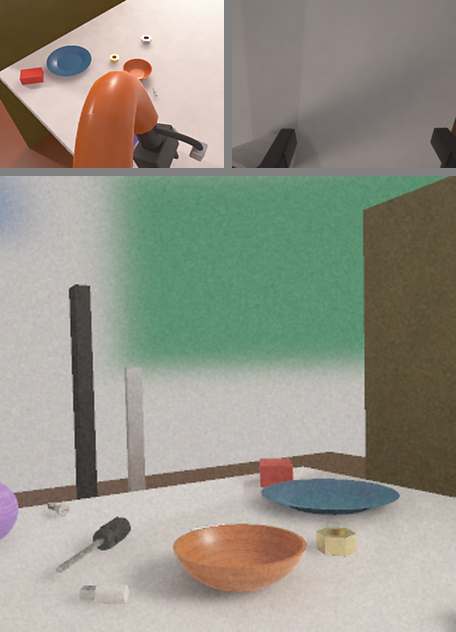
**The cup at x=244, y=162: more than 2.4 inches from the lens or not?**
yes

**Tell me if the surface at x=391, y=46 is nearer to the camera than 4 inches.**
no

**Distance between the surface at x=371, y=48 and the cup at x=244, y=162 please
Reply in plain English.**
distance from the surface at x=371, y=48 to the cup at x=244, y=162 is roughly 6.1 inches

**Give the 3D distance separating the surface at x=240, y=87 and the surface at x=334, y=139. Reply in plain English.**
Measured in 3D, the distance from the surface at x=240, y=87 to the surface at x=334, y=139 is 4.6 inches.

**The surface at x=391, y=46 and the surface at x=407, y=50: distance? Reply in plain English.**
The surface at x=391, y=46 and the surface at x=407, y=50 are 0.7 inches apart.

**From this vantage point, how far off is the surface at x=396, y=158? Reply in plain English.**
The depth at the surface at x=396, y=158 is 7.9 inches.

